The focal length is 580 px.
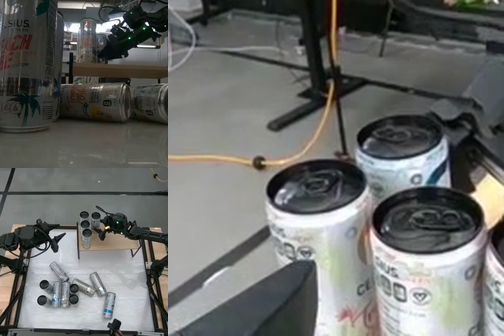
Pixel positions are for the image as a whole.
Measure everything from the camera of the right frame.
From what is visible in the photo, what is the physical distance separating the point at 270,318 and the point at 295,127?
9.774 ft

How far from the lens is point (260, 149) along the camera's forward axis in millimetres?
2898

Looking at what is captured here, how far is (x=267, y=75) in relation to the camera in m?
3.722

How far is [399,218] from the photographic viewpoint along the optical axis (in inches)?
10.91

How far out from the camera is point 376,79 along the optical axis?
349.1cm

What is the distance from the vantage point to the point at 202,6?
15.456 feet

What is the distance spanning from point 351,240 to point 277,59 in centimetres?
374.4

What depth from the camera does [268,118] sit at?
3170mm

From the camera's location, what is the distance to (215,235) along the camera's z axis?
7.642ft

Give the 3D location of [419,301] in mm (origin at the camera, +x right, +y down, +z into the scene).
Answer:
(39, 62, 263)

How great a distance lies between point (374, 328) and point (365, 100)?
2.954 metres

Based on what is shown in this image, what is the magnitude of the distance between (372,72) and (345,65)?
224 millimetres

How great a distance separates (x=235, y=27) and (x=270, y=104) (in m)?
1.570

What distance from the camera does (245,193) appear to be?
2569 mm

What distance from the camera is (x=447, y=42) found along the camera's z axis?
3.898 metres

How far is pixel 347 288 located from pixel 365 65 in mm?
3476

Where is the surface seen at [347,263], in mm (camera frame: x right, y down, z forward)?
(7, 50, 302)

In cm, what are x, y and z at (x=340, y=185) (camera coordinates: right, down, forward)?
(0.3, 0.9, 30.9)

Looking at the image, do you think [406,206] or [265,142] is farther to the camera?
[265,142]
